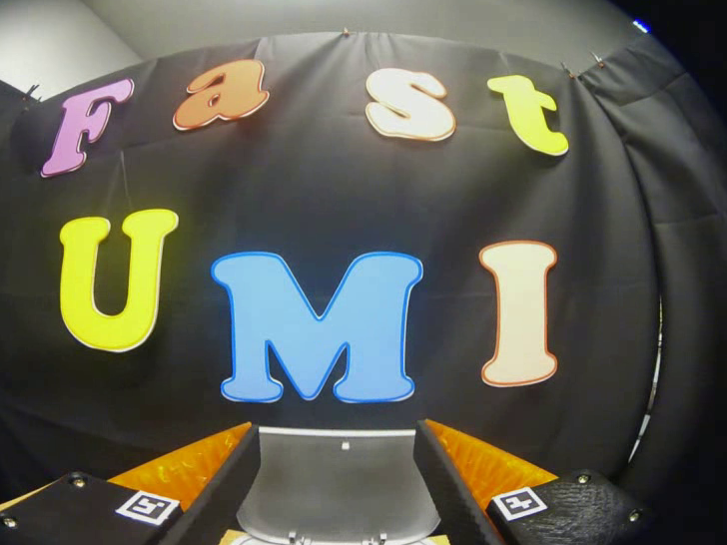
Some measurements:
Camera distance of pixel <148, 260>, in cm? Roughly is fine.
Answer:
It's 47 centimeters away.
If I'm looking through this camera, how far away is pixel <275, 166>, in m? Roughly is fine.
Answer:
Looks like 0.52 meters.
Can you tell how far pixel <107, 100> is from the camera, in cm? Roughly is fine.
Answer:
It's about 50 centimeters away.
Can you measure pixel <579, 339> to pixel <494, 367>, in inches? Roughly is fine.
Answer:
It comes to 8 inches.
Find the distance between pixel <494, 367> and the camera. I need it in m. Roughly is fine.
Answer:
0.51 meters.
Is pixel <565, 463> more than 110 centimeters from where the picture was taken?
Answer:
No
